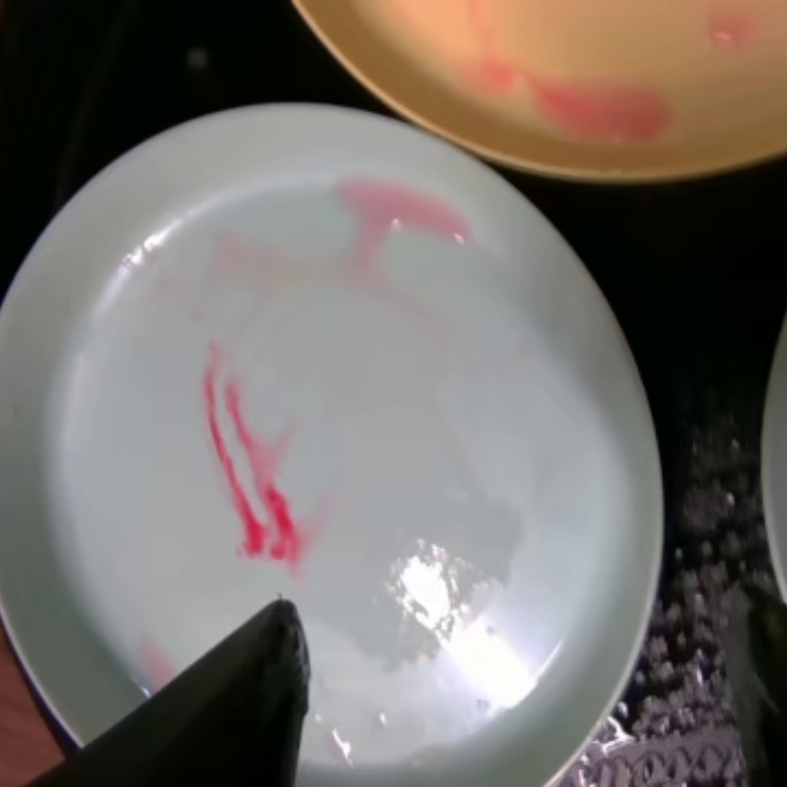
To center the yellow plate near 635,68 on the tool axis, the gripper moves 3.0 cm right and 7.1 cm up.
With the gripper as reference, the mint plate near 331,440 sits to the left.
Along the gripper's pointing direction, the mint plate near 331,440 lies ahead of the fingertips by 9.2 cm.
